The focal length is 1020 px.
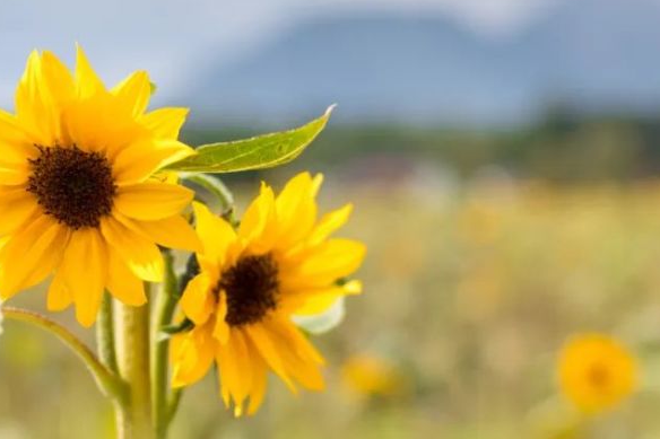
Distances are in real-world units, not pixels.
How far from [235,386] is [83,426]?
2657 mm

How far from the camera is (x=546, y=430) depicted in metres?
2.35

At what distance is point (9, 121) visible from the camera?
1.68ft

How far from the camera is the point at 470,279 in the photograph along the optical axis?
15.4 feet

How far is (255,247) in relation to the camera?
578mm

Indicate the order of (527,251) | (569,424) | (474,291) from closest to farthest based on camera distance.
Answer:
1. (569,424)
2. (474,291)
3. (527,251)

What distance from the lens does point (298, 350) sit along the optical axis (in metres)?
0.57

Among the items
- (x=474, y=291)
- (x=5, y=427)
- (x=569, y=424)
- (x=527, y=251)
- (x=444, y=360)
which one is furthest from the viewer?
(x=527, y=251)

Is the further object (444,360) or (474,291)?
(474,291)

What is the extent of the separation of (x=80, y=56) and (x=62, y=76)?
1 centimetres

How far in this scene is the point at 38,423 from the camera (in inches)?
124

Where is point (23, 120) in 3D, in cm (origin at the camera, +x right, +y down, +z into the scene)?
(-16, -5, 52)

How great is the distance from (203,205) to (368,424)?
2.62 meters

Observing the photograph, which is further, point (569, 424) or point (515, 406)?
point (515, 406)

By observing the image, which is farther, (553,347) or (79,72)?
(553,347)

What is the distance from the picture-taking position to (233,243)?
0.55 meters

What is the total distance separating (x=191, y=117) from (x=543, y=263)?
4793mm

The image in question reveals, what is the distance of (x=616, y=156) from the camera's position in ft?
77.4

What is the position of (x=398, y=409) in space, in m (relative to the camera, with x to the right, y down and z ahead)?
(0.15, 0.42, 2.30)

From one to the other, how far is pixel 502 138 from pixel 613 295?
1167 inches

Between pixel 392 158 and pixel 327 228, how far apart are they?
34.8 metres

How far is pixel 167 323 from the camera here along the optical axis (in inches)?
20.0

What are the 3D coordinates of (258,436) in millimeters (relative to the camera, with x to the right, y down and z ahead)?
(-141, 424, 2006)
